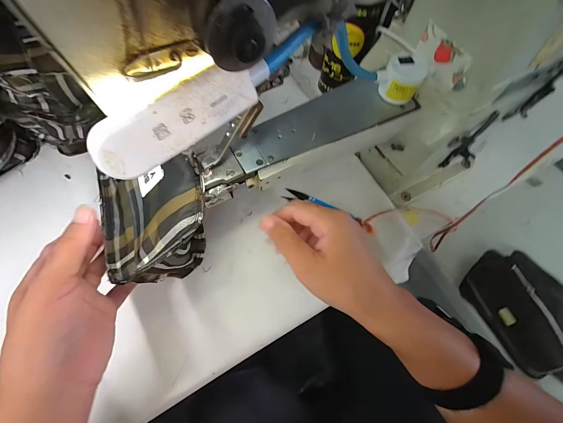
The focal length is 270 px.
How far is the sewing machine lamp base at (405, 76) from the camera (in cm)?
26.6
